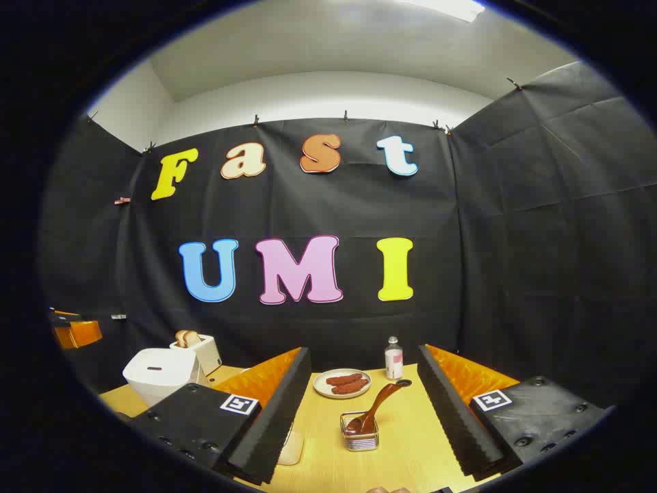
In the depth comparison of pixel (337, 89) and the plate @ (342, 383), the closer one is the plate @ (342, 383).
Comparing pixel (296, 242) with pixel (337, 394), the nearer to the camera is pixel (337, 394).
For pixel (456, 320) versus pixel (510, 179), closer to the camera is pixel (510, 179).
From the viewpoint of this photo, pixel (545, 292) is 463 millimetres away.
